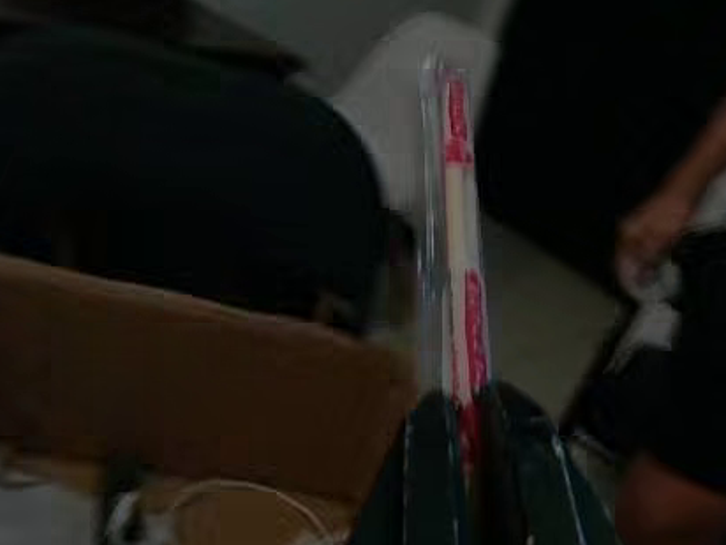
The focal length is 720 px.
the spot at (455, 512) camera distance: 3.0 in
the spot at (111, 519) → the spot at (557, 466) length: 13.9 in
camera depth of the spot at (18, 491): 15.4 in
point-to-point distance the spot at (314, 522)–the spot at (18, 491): 6.5 in
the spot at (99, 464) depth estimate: 16.6 in
